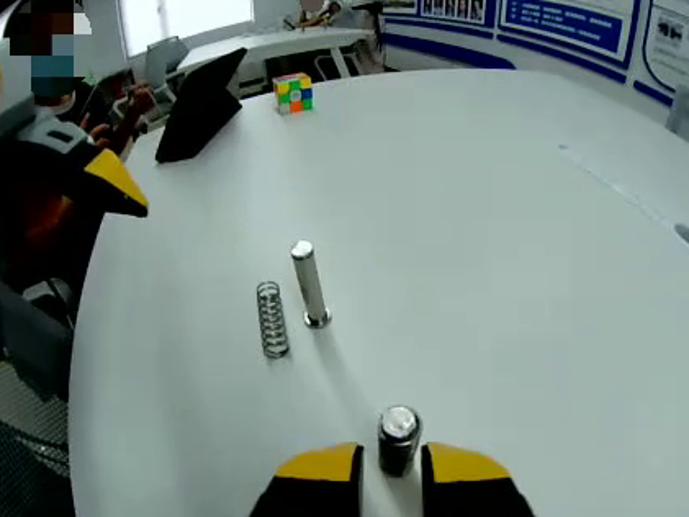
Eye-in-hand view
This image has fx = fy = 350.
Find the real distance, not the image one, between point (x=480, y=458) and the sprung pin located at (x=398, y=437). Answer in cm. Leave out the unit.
2.8
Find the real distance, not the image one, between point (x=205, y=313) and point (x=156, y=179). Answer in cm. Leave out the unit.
27.9
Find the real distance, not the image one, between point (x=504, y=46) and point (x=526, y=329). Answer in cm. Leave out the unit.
286.0
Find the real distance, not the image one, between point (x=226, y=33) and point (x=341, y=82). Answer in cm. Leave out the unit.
399.5
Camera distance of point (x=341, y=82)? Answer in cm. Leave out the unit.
66.0
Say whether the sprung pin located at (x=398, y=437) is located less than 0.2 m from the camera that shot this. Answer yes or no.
yes
